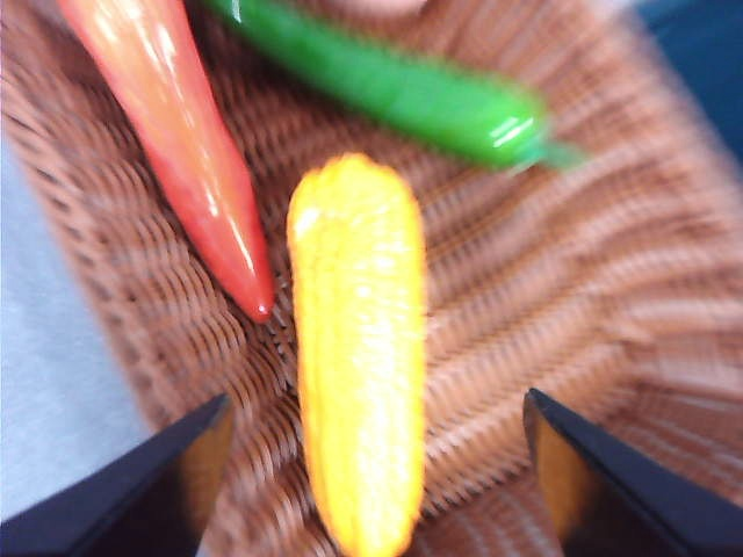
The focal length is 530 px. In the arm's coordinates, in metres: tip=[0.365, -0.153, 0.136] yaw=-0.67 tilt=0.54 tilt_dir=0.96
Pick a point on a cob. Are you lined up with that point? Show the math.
Cob: at (372, 464)
Going straight down, the gripper lands at: (389, 396)
Gap right in the picture ≈ -0.005 m
Gap up in the picture ≈ -0.021 m
Picture right, in the arm's axes = (cos(yaw), sin(yaw)) = (cos(-0.67), sin(-0.67)) = (0.784, -0.621)
Picture up, in the arm's axes = (-sin(yaw), cos(yaw)) = (0.621, 0.784)
Move = gap right × picture right + gap up × picture up = -0.005 × (0.784, -0.621) + (-0.021) × (0.621, 0.784) = (-0.017, -0.013) m
Goal = tip + move = (0.365, -0.153) + (-0.017, -0.013) = (0.348, -0.166) m
Length of the move = √((-0.017)² + (-0.013)²) = 0.021 m
Lined up (within 0.02 m)? 0.021 ≥ 0.02, so no
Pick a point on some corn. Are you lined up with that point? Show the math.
Corn: at (356, 349)
Going straight down, the gripper lands at: (389, 396)
Gap right in the picture ≈ -0.010 m
Gap up in the picture ≈ 0.016 m
Picture right, in the arm's axes = (cos(yaw), sin(yaw)) = (cos(-0.67), sin(-0.67)) = (0.784, -0.621)
Picture up, in the arm's axes = (-sin(yaw), cos(yaw)) = (0.621, 0.784)
Move = gap right × picture right + gap up × picture up = -0.010 × (0.784, -0.621) + 0.016 × (0.621, 0.784) = (0.002, 0.019) m
Goal = tip + move = (0.365, -0.153) + (0.002, 0.019) = (0.367, -0.134) m
Length of the move = √(0.002² + 0.019²) = 0.019 m
Lined up (within 0.02 m)? 0.019 < 0.02, so yes
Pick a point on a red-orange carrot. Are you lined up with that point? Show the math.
Red-orange carrot: at (174, 140)
Going straight down, the gripper lands at: (389, 396)
Gap right in the picture ≈ -0.077 m
Gap up in the picture ≈ 0.092 m
Picture right, in the arm's axes = (cos(yaw), sin(yaw)) = (cos(-0.67), sin(-0.67)) = (0.784, -0.621)
Picture up, in the arm's axes = (-sin(yaw), cos(yaw)) = (0.621, 0.784)
Move = gap right × picture right + gap up × picture up = -0.077 × (0.784, -0.621) + 0.092 × (0.621, 0.784) = (-0.003, 0.120) m
Goal = tip + move = (0.365, -0.153) + (-0.003, 0.120) = (0.362, -0.033) m
Length of the move = √((-0.003)² + 0.120²) = 0.120 m
Lined up (within 0.02 m)? 0.120 ≥ 0.02, so no
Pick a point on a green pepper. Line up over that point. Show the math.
Green pepper: at (408, 92)
Going straight down, the gripper lands at: (389, 396)
Gap right in the picture ≈ 0.009 m
Gap up in the picture ≈ 0.118 m
Picture right, in the arm's axes = (cos(yaw), sin(yaw)) = (cos(-0.67), sin(-0.67)) = (0.784, -0.621)
Picture up, in the arm's axes = (-sin(yaw), cos(yaw)) = (0.621, 0.784)
Move = gap right × picture right + gap up × picture up = 0.009 × (0.784, -0.621) + 0.118 × (0.621, 0.784) = (0.080, 0.087) m
Goal = tip + move = (0.365, -0.153) + (0.080, 0.087) = (0.445, -0.066) m
Length of the move = √(0.080² + 0.087²) = 0.118 m
Lined up already (within 0.02 m)? 0.118 ≥ 0.02, so no
